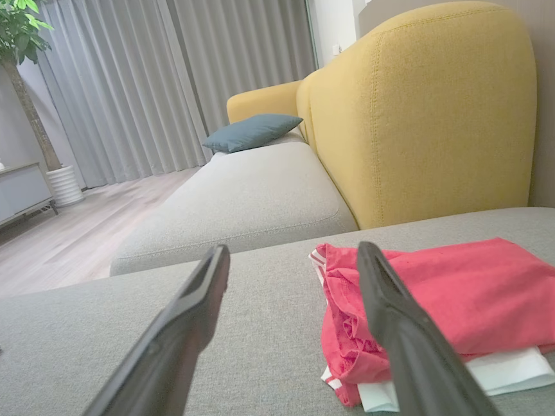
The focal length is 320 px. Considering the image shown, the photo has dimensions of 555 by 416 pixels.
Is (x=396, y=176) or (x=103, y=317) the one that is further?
(x=396, y=176)

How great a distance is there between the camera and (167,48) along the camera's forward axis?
3533 mm

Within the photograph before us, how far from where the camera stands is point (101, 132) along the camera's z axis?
380.7 centimetres

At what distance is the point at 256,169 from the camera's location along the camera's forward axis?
111.2 cm

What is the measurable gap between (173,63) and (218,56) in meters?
0.503

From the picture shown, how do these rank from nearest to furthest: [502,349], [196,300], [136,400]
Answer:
[136,400] → [196,300] → [502,349]

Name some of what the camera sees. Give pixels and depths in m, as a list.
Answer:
- folded garment [487,299]: 0.224 m

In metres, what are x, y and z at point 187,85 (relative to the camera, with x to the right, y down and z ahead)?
(-1.007, -1.372, 3.656)

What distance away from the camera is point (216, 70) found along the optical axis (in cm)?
364.0

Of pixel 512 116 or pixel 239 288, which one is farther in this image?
pixel 512 116

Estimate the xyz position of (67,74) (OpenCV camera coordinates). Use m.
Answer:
(-2.308, -1.461, 3.585)

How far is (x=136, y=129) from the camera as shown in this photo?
380.1 centimetres

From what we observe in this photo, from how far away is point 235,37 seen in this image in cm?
352.9

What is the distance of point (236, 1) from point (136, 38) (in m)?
1.132

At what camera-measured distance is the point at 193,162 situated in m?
3.948

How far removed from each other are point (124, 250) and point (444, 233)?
639 mm

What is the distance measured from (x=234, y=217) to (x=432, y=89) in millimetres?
450

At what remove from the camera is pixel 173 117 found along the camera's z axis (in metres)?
3.765
